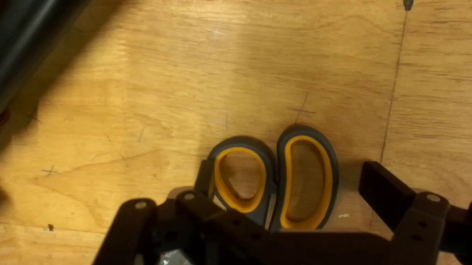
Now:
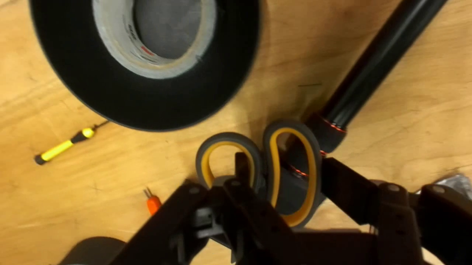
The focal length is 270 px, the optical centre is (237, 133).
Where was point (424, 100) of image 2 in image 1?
[152, 126]
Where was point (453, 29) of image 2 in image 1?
[195, 26]
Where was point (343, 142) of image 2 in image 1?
[39, 149]
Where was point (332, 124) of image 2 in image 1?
out of view
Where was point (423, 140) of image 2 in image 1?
[148, 186]
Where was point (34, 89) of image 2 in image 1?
out of view
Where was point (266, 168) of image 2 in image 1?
moved
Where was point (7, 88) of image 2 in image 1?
out of view
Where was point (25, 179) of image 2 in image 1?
out of view
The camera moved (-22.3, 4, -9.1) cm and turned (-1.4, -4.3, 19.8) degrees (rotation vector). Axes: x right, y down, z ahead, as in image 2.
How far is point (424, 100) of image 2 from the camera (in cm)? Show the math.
Match in image 1: (152, 126)
Lens distortion: small
With the camera's turn undone = (152, 126) rotated by (1.4, 4.3, -19.8) degrees = (175, 145)
Disparity in x = 175 − 424 = -249 px
Pixels from centre = 175 − 237 = -62 px
Depth = (focal length × move right − pixels from centre × move ahead) ÷ disparity = (270 × (-22.3) − (-62) × (-9.1)) ÷ (-249) = (-6021 − 564.2) ÷ (-249) = -6585.2 ÷ (-249) = 26.4 cm
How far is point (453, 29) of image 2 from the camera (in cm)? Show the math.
Match in image 1: (195, 26)
Lens distortion: small
With the camera's turn undone = (195, 26) rotated by (1.4, 4.3, -19.8) degrees = (180, 37)
Disparity in x = 180 − 453 = -273 px
Pixels from centre = 180 − 237 = -57 px
Depth = (focal length × move right − pixels from centre × move ahead) ÷ disparity = (270 × (-22.3) − (-57) × (-9.1)) ÷ (-273) = (-6021 − 518.7) ÷ (-273) = -6539.7 ÷ (-273) = 24.0 cm
